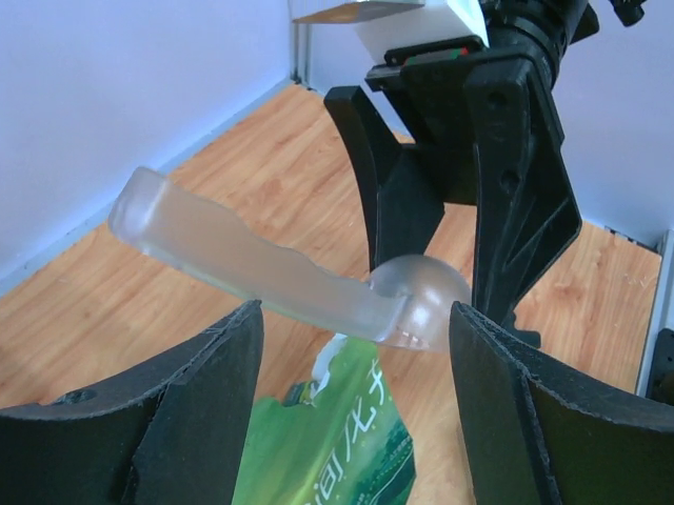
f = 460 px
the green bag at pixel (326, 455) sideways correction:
Left by 1.9 centimetres
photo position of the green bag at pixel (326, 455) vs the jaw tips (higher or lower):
Lower
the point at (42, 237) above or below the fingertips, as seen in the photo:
Above
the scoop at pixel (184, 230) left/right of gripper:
Left
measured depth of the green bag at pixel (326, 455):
28.5 centimetres
